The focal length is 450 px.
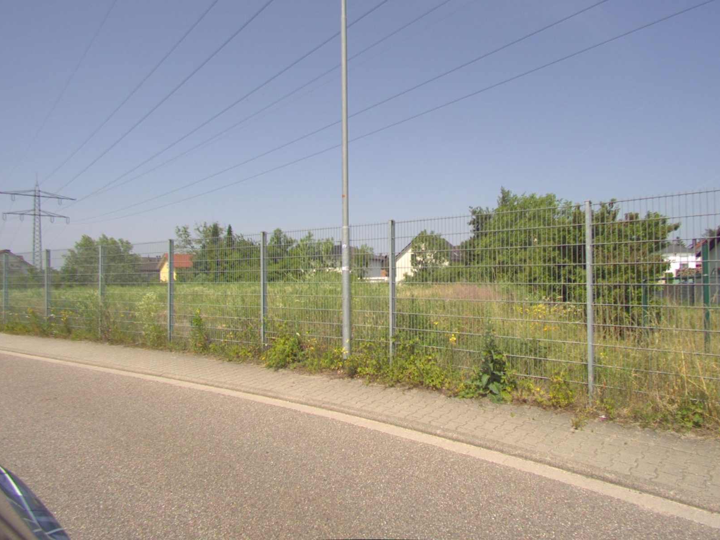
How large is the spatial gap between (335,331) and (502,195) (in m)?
42.5

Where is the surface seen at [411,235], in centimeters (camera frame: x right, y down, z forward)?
(69, -44, 588)

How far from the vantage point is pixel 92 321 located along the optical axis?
403 inches

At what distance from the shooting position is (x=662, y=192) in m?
4.10

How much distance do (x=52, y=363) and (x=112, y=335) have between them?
194 centimetres

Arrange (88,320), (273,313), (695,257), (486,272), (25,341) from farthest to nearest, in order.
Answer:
(486,272) > (88,320) > (25,341) > (273,313) > (695,257)

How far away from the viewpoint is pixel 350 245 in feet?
21.0

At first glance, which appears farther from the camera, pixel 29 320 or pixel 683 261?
pixel 29 320

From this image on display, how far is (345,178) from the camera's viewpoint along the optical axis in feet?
20.9

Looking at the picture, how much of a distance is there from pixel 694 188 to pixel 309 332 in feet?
18.0

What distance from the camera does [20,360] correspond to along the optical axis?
8191mm

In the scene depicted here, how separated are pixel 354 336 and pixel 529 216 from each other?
2386 centimetres

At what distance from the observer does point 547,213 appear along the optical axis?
27.9 meters

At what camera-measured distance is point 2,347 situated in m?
9.79

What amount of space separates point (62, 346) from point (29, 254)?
3.95 metres

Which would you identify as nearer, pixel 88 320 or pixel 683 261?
pixel 683 261

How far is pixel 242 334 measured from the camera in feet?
29.6

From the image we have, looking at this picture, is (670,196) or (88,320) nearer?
(670,196)

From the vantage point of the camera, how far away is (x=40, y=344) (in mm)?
9749

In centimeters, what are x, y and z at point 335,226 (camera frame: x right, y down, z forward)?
(-36, -62, 658)

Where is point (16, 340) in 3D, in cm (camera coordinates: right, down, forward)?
(-804, 160, 1081)

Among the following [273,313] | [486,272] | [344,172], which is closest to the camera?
[344,172]

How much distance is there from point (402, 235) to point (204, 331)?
4.68 m
